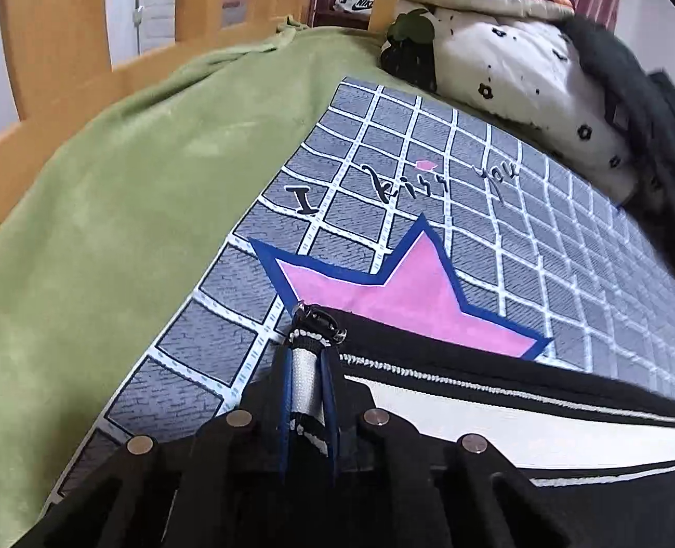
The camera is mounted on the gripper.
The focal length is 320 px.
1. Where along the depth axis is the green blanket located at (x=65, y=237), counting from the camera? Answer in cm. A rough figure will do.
~14 centimetres
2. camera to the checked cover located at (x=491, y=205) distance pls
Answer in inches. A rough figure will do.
~10 inches
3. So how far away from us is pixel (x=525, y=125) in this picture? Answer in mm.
~395 millimetres
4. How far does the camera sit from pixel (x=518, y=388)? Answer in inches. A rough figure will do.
~5 inches
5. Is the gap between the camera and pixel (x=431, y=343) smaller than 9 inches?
yes
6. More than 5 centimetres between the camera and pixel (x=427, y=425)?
yes
